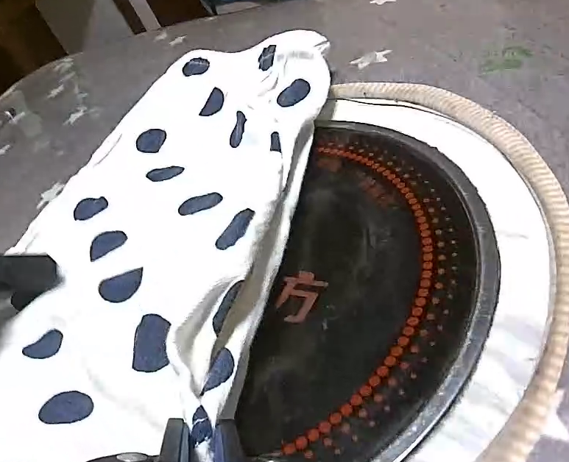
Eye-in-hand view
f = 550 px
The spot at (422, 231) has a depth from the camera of 22.1 centimeters.
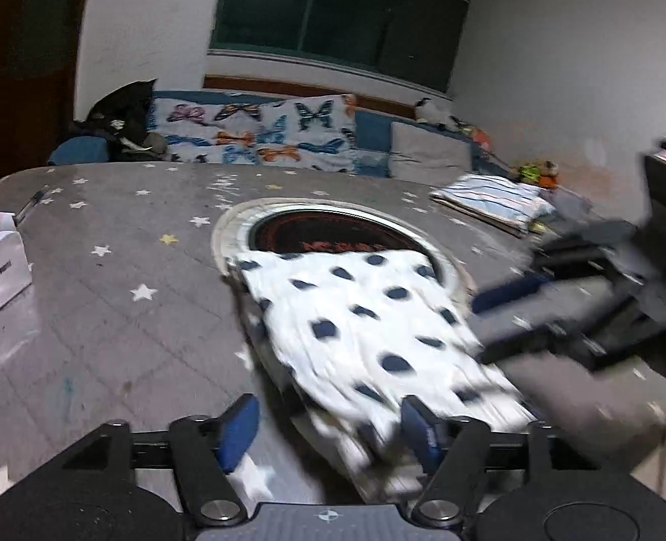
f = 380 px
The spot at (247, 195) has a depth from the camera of 56.3 centimeters.
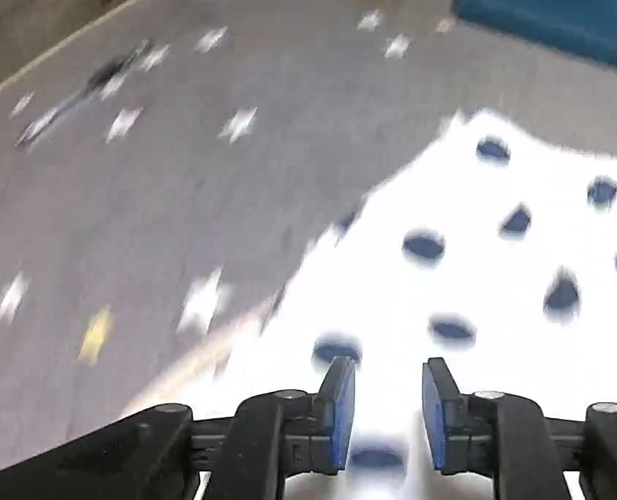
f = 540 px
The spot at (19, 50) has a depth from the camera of 244.0 centimeters.
